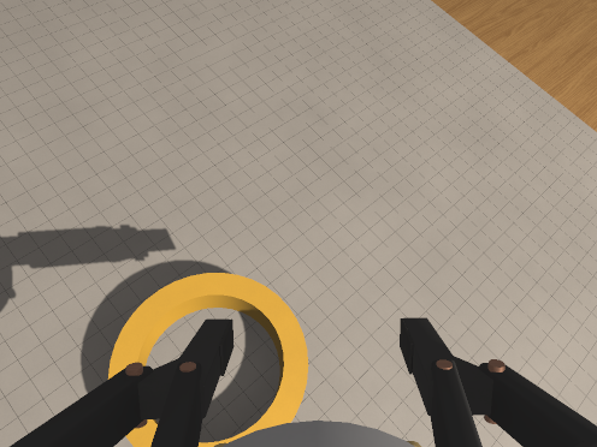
Query: Find the depth of the surface at (565, 1). (Unit: mm) Format: JSON
Result: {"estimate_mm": 1901}
Query: Find the depth of the surface at (59, 209). (Unit: mm) Format: JSON
Result: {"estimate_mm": 315}
Query: Find the depth of the surface at (504, 258). (Unit: mm) Format: JSON
Result: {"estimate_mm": 339}
